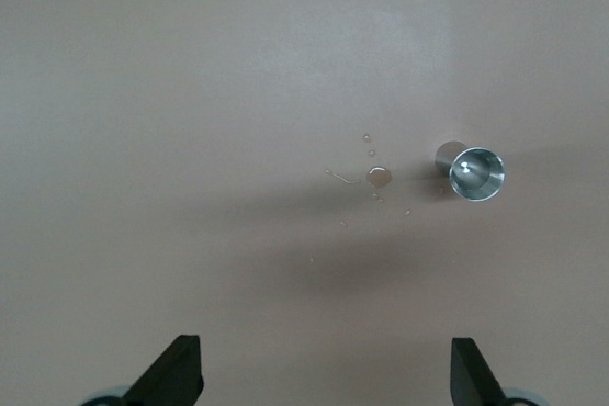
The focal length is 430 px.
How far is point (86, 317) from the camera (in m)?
0.505
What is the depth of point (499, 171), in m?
0.380
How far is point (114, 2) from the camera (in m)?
0.442
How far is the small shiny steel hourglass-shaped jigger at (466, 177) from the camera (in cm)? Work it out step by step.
Physical span ≈ 4.8 cm
Opposite edges: (462, 197), (474, 147)
Span in pixels = √((474 − 462)² + (197 − 147)²) = 51 px
Depth = focal length × physical span / span in pixels = 430 × 4.8 / 51 = 40.5 cm
